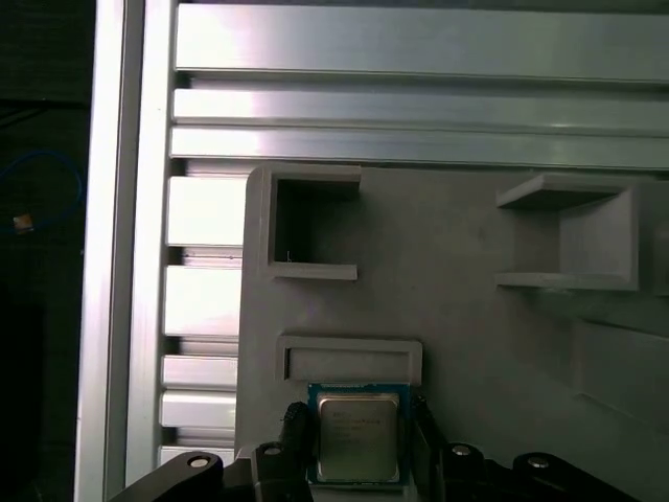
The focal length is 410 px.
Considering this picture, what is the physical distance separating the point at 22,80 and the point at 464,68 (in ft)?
4.232

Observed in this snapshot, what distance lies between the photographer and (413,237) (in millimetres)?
177

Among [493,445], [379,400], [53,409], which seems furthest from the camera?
[53,409]

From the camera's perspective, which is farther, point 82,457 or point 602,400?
point 82,457

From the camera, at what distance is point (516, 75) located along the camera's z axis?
7.29 inches

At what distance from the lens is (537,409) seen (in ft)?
0.571

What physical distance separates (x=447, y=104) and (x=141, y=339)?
0.567 ft

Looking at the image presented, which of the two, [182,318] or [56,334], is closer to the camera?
[182,318]

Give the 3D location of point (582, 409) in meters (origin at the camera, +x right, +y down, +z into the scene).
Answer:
(0.105, 0.065, 0.174)

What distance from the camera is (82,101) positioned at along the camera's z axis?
1050 millimetres

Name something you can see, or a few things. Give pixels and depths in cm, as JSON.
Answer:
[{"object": "cpu", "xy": [358, 437], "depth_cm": 14.4}, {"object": "raised rectangular lip", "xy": [351, 360], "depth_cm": 16.6}]

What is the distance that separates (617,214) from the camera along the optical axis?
142 millimetres

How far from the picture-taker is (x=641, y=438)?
0.174 metres

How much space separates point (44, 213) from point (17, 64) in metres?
0.399

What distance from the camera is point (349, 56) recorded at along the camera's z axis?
0.611 feet

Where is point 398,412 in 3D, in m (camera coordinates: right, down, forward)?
(0.023, 0.056, 0.146)

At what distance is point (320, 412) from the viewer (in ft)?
0.476
